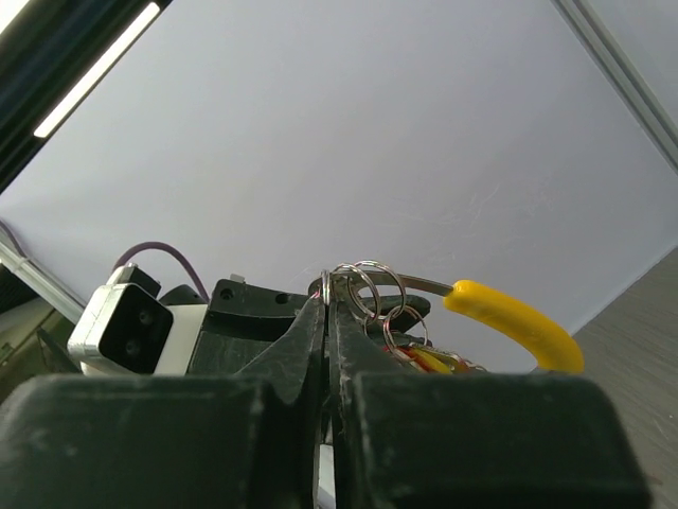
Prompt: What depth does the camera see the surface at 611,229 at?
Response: Around 81.1 cm

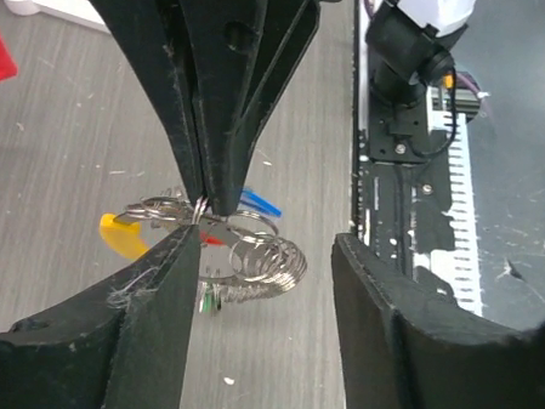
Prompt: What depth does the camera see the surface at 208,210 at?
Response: Around 17.0 cm

